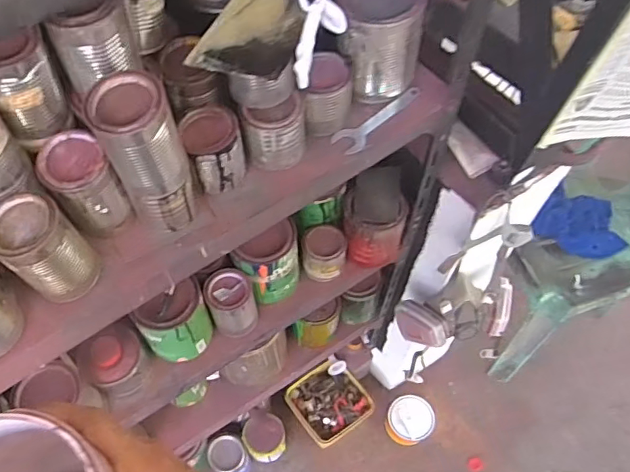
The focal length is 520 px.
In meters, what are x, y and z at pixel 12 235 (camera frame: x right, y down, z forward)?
(-0.296, 0.000, 0.489)

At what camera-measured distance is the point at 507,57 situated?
892mm

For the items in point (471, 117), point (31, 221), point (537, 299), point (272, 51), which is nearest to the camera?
point (31, 221)

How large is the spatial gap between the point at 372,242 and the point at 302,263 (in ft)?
0.412

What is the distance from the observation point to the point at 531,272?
4.346 feet

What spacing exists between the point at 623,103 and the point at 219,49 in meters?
0.512

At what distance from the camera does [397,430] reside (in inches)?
55.60

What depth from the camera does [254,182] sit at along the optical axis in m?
0.638

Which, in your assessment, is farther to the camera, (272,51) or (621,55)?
(621,55)

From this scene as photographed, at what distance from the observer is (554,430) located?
1519mm

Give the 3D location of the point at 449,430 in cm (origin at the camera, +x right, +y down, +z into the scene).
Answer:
(39.0, 57.2, 148.6)

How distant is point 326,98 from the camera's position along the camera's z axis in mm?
650

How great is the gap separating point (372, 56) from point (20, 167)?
1.387 ft

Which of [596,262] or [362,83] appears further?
[596,262]

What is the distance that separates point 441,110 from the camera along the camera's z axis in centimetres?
71.4

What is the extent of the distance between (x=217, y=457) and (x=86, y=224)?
0.940m

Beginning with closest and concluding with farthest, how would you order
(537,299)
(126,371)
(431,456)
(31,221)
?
1. (31,221)
2. (126,371)
3. (537,299)
4. (431,456)

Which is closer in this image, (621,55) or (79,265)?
(79,265)

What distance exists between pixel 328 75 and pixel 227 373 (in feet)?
2.214

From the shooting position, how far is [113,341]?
763 mm

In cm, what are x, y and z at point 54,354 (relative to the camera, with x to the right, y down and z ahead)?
(-28.8, 13.1, 54.1)

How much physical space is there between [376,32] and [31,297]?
499 mm

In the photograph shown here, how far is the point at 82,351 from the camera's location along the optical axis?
0.765 metres
